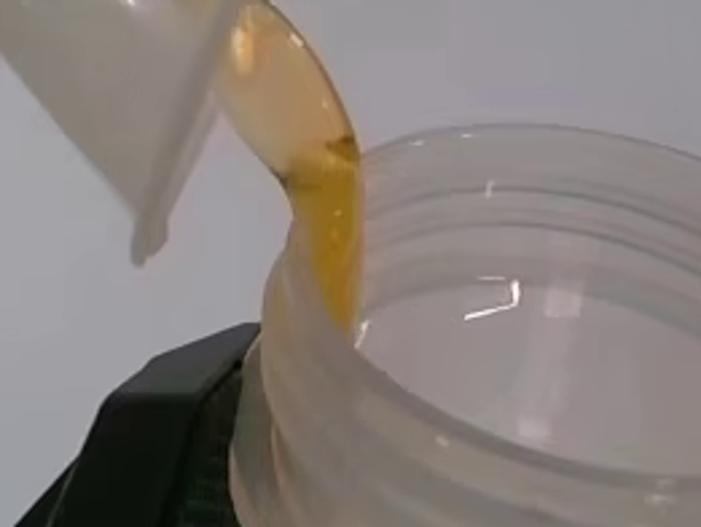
Less than 1.4 inches from the camera: is that where the point at 151,391 is? Reply YES or NO.
NO
How far is the point at 98,469 from me, looking through this camera?
Roughly 2.9 inches.
What's the camera's distance to the point at 63,506?
The depth is 2.8 inches.
The point at 63,506 and the point at 256,380: distance?
My estimate is 0.7 inches.
Please give distance of the point at 98,469 from the point at 151,391.
That's roughly 0.3 inches.
What's the depth to the point at 256,380?
It's 3.1 inches away.
